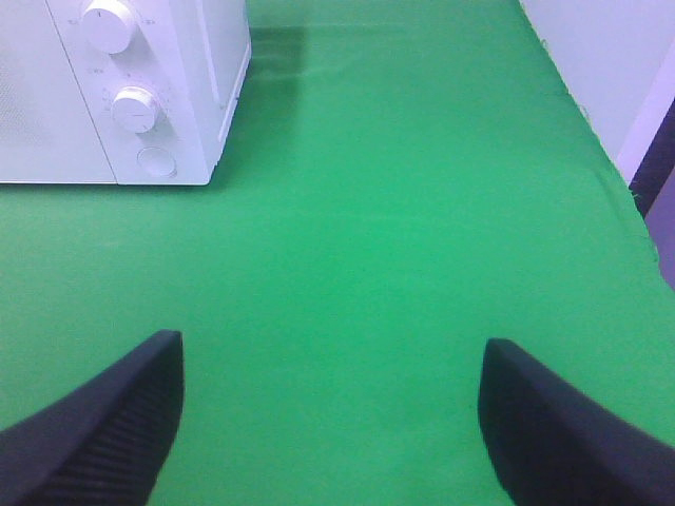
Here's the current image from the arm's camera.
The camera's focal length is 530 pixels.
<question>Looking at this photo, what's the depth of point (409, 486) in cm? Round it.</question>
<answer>~34 centimetres</answer>
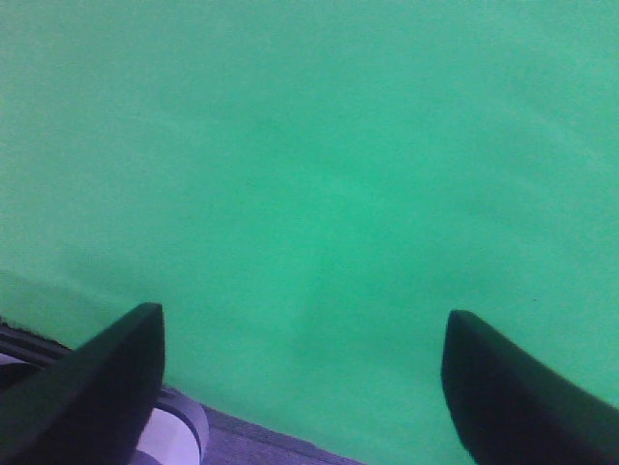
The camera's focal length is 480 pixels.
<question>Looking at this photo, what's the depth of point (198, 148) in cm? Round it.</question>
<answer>~30 centimetres</answer>
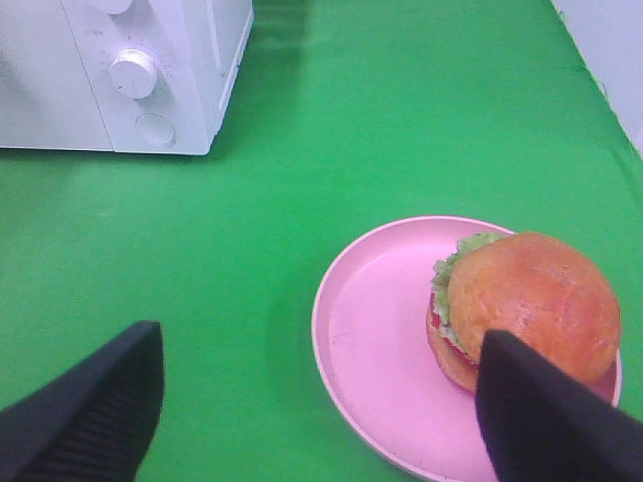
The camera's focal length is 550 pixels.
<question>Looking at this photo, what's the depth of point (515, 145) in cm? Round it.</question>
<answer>~55 centimetres</answer>
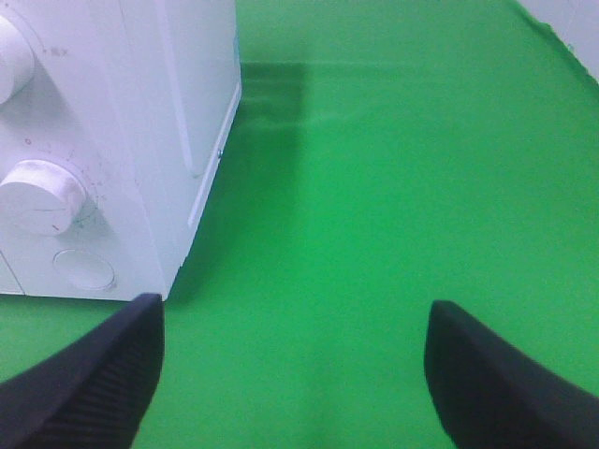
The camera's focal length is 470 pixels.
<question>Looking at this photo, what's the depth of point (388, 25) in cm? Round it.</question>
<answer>~69 centimetres</answer>
